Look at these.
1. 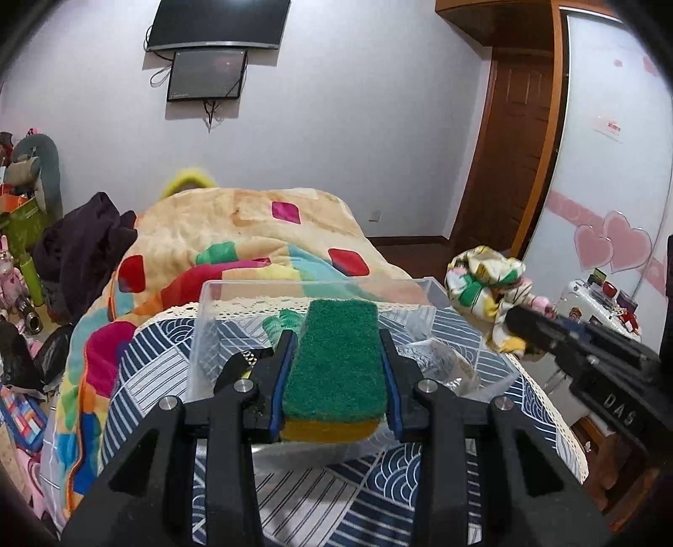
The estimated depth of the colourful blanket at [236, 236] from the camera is 56.8 centimetres.
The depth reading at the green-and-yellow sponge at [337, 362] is 9.0 centimetres.
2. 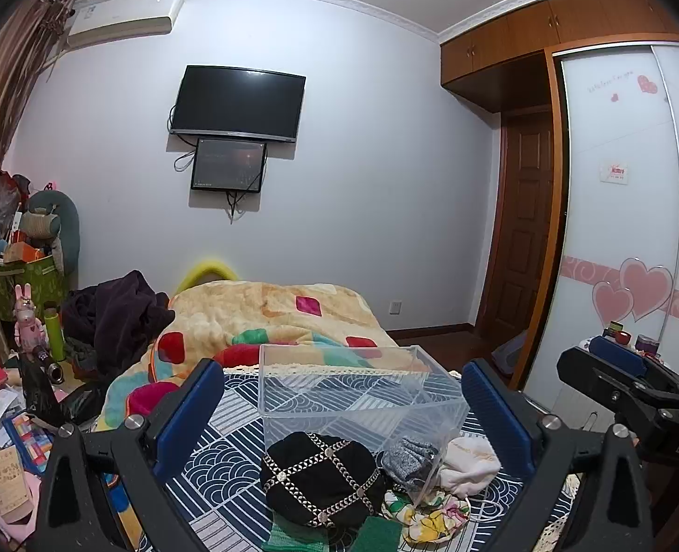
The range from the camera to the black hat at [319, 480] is 19.1 centimetres.
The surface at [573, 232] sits 102.4 centimetres from the camera.
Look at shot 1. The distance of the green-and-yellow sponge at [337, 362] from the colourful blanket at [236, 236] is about 54.5 centimetres.
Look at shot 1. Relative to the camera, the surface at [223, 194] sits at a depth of 68.8 centimetres.
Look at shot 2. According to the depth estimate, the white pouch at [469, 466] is 22.7 centimetres from the camera.
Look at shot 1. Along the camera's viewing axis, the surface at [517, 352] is 11.4 centimetres out.
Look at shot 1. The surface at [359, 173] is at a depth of 165.0 centimetres.
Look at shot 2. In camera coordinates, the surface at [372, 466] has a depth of 23.1 centimetres.
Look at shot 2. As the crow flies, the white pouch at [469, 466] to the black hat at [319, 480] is 15.9 centimetres.
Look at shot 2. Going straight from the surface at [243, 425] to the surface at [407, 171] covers 189.3 centimetres.
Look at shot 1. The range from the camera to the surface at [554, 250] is 91.9 centimetres.
